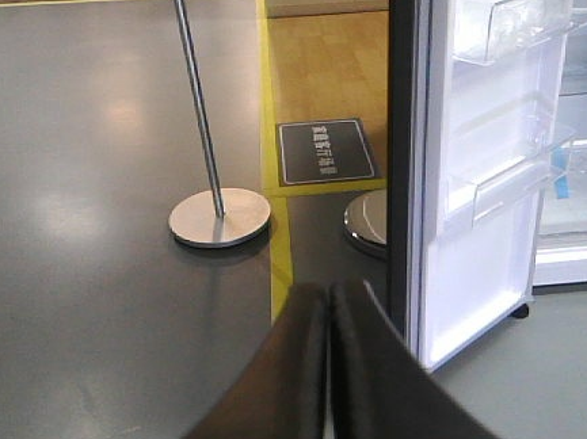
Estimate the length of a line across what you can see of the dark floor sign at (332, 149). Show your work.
True size ≈ 29.0 cm
Endpoints: (279, 154), (369, 147)
Apparent size = √((369 - 279)² + (154 - 147)²) = 90 px
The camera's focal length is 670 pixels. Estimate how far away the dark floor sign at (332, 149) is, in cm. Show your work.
Depth = focal length × true size / apparent size = 670 × 29.0 / 90 = 215.9 cm
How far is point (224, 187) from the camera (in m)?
1.996
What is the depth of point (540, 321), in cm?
141.4
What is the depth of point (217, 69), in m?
2.904
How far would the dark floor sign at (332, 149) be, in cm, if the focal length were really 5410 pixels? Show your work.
Depth = focal length × true size / apparent size = 5410 × 29.0 / 90 = 1743.2 cm
